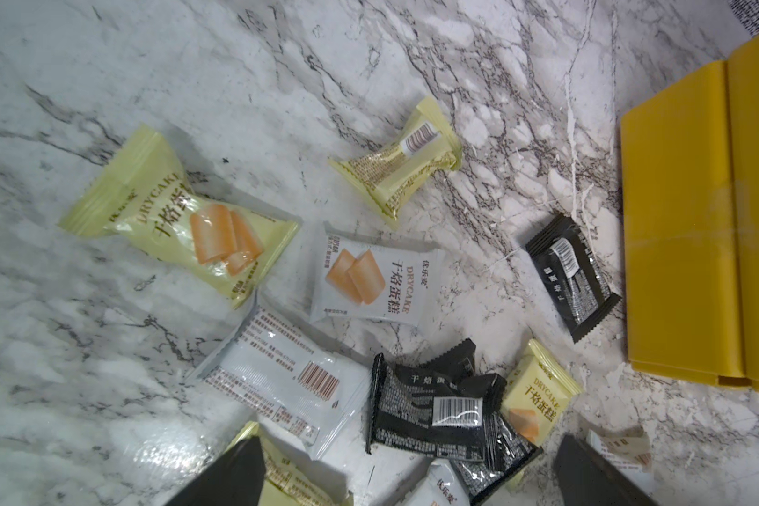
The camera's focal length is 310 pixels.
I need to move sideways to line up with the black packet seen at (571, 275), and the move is 11.8cm to the right.
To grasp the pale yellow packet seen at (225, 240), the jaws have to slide left.
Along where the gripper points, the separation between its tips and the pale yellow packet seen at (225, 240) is 7.9cm.
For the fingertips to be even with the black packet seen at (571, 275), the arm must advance 13.8cm.
